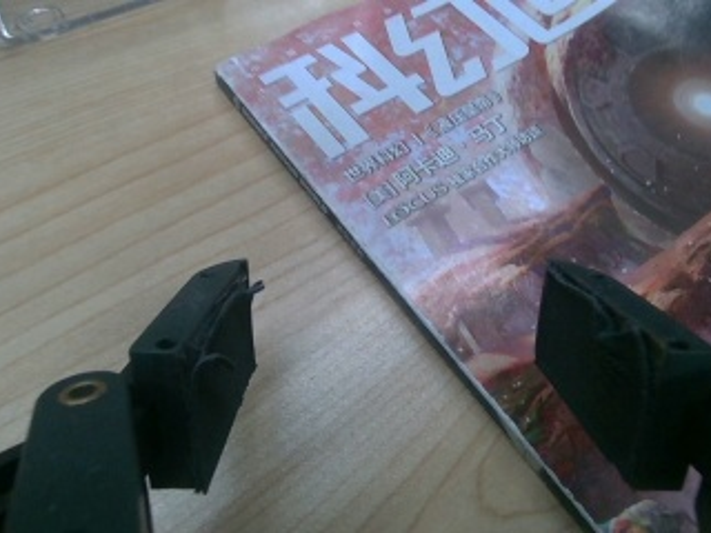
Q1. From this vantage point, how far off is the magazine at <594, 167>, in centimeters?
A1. 14.1cm.

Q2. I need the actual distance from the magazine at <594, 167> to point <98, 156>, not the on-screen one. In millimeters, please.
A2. 146mm.

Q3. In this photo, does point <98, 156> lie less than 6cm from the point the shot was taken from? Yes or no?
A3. No.

